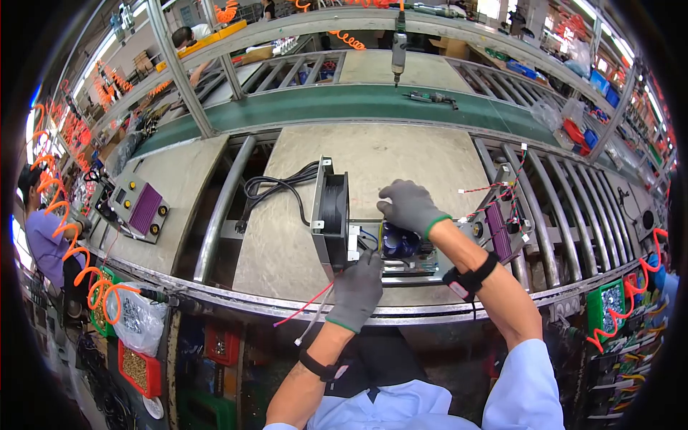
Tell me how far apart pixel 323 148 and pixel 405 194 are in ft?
1.322

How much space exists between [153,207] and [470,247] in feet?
2.796

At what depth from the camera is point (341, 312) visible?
1.140 ft

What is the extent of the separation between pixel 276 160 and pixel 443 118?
0.648 m

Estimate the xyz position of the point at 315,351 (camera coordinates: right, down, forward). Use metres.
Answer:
(-0.057, 0.220, 0.317)

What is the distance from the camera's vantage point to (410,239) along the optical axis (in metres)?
0.418

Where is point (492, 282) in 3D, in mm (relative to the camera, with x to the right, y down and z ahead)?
(206, 91, 262)

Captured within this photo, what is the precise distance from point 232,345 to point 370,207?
742mm

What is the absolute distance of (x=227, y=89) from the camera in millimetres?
1044

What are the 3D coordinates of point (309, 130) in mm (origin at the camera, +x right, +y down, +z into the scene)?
(-142, -316, 727)

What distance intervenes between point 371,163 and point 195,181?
2.094 feet

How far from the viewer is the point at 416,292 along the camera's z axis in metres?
0.440

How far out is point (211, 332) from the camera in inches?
26.92

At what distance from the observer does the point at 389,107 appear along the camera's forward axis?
800 millimetres

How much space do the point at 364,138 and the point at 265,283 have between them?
0.524m

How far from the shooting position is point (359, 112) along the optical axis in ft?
2.623

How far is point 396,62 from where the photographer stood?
21.04 inches

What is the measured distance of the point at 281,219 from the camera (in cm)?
56.1
